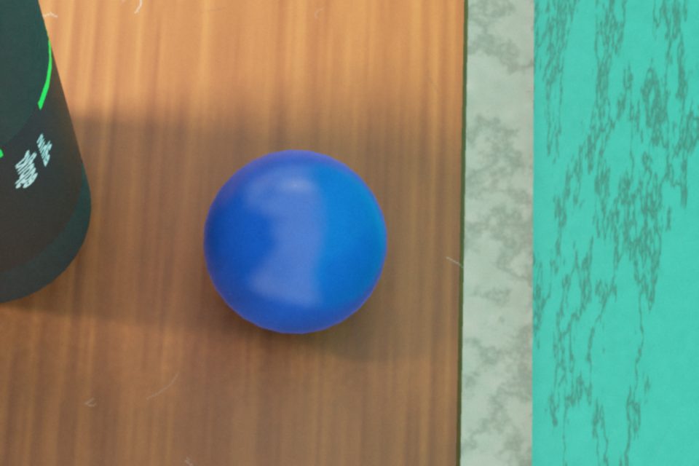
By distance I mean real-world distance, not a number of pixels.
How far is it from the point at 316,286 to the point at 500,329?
2.829ft

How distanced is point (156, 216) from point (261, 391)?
7.9 centimetres

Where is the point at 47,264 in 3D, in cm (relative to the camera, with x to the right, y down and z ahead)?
(-11.0, 1.2, 61.9)

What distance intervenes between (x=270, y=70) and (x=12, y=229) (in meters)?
0.148

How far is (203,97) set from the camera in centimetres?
66.5

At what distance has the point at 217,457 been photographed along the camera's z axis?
2.052 ft

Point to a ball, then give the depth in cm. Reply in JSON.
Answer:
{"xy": [295, 242], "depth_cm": 58.2}

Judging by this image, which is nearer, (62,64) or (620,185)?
(62,64)

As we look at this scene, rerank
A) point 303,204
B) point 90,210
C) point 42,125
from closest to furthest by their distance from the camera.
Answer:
point 42,125
point 303,204
point 90,210

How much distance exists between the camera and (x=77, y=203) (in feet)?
2.003

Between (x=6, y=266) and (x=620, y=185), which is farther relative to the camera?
(x=620, y=185)

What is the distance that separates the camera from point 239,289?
594 mm

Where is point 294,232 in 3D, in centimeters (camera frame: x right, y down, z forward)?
(-1.9, 0.0, 58.3)

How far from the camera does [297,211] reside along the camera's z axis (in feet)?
1.917

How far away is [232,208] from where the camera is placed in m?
0.593

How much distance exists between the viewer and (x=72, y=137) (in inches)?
22.68

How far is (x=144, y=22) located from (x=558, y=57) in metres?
0.752

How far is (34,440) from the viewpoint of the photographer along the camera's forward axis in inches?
24.53
